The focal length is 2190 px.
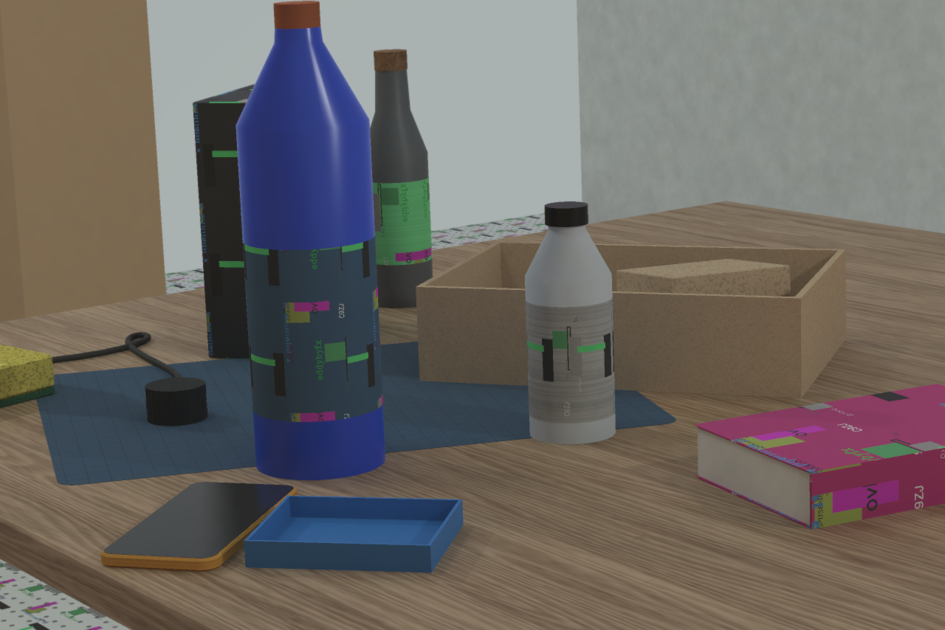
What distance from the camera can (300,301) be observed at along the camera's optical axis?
142.3 centimetres

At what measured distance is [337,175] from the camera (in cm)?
141.3

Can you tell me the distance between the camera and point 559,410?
150.9cm

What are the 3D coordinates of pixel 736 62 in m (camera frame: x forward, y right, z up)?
(6.484, 0.782, 0.749)

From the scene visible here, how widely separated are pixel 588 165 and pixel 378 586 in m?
6.023

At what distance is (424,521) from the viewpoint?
52.73 inches

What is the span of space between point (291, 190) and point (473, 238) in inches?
223.26

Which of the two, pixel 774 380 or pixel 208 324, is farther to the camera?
pixel 208 324

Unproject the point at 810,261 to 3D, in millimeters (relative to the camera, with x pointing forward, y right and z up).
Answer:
(1790, 276, 44)

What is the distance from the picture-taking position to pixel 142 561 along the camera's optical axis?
4.189ft

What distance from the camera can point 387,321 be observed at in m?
1.937

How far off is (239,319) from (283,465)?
37.0cm

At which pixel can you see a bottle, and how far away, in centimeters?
(309,261), 141.8 centimeters

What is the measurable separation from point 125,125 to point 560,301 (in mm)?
2949

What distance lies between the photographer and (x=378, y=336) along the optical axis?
146.6 cm

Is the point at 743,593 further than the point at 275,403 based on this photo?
No

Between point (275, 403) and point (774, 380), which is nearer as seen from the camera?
point (275, 403)

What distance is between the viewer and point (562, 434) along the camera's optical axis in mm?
1512
